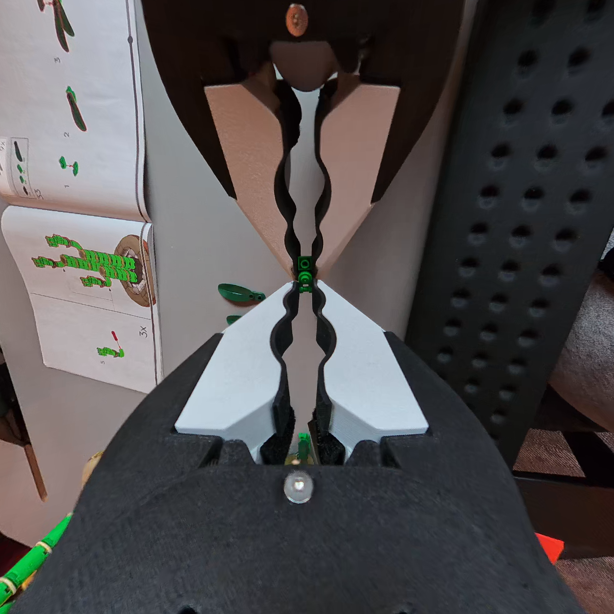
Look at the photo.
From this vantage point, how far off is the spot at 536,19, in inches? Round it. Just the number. 5
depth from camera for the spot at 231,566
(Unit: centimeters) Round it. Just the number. 4
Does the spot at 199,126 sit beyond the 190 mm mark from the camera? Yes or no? no
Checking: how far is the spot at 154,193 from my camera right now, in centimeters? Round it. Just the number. 23
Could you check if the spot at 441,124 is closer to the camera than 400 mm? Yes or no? yes
